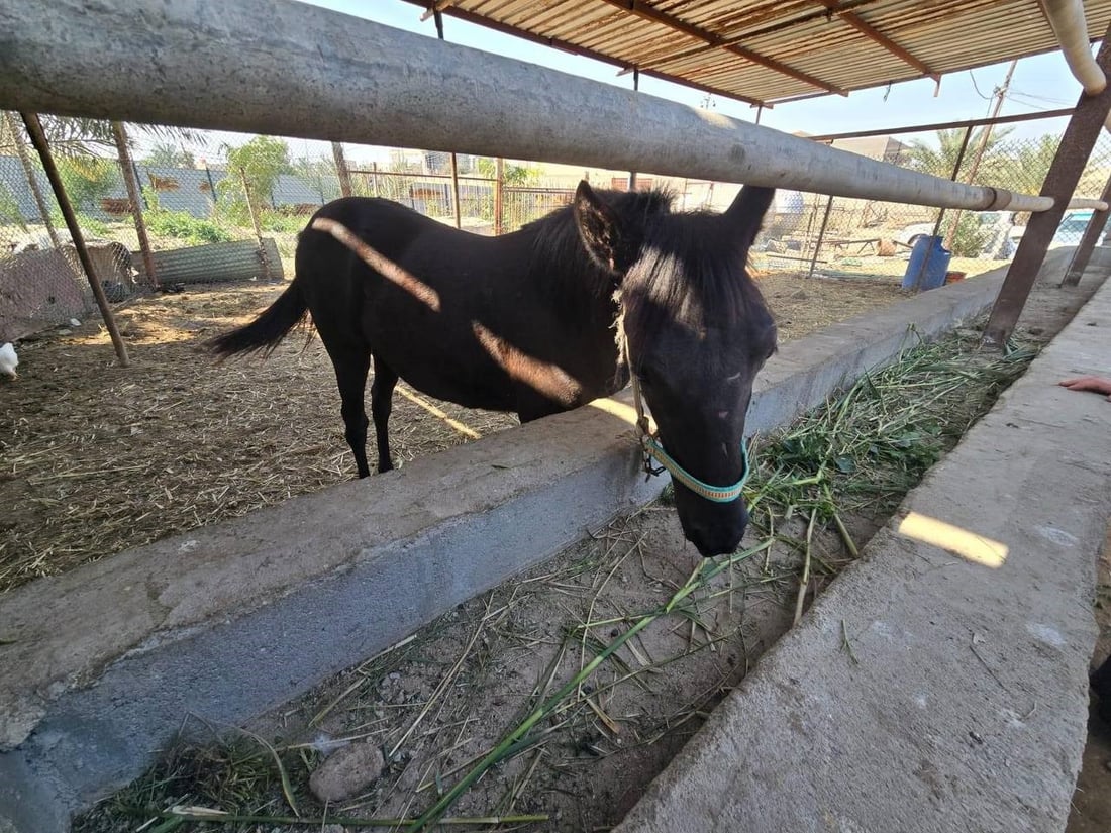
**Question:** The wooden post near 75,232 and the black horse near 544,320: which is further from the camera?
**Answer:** the wooden post

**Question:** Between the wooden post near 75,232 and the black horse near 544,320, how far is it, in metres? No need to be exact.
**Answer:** around 2.66 metres

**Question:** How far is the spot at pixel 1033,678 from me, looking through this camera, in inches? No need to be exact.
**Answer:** around 35 inches

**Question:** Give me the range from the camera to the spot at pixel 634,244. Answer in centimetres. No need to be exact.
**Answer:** around 108 centimetres

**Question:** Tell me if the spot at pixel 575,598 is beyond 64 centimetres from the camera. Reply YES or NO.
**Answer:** YES

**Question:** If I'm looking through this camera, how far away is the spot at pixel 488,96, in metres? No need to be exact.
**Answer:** around 0.60 metres

